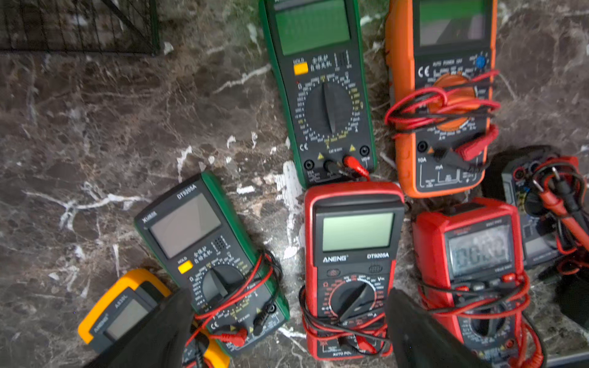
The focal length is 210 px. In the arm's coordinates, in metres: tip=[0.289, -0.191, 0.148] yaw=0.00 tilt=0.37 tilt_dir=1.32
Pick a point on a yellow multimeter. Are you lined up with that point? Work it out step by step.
Yellow multimeter: pixel (121, 312)
Going straight down, the gripper lands at: (276, 217)
Error right in the image ≈ -0.152 m
Error up in the image ≈ -0.077 m
Image right, in the arm's axes = (cos(yaw), sin(yaw)) = (cos(0.00), sin(0.00)) = (1.000, 0.000)
Image up, in the arm's axes = (-sin(yaw), cos(yaw)) = (0.000, 1.000)
Move = error right × image right + error up × image up = -0.152 × (1.000, 0.000) + (-0.077) × (0.000, 1.000) = (-0.152, -0.077) m
New position = tip + move = (0.289, -0.191) + (-0.152, -0.077) = (0.137, -0.268) m
Length of the move = √((-0.152)² + (-0.077)²) = 0.170 m
Lined up (within 0.02 m)? 0.170 ≥ 0.02, so no
